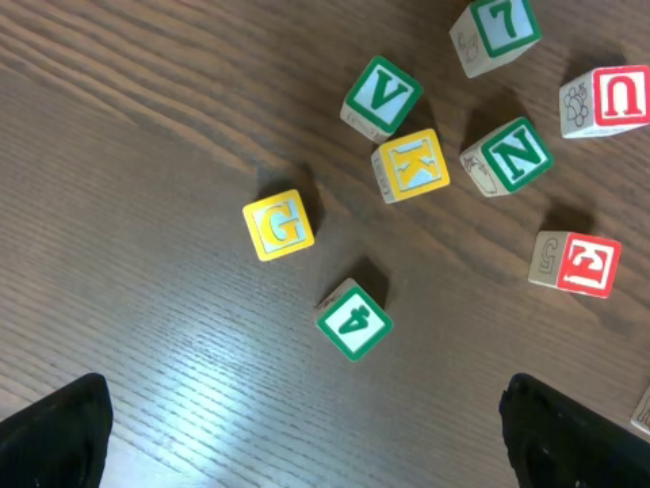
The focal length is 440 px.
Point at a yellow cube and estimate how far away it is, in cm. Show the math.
Pixel: (276, 218)
Edges: (250, 235), (307, 216)
Span in pixels = sqrt((307 - 250)^2 + (235 - 216)^2) = 60 px
Real span: about 3.0 cm
Depth = focal length * real span / span in pixels = 440 * 3.0 / 60 = 22.0 cm
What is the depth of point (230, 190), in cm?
25.4
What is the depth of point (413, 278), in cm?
25.7
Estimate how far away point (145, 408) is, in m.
0.260
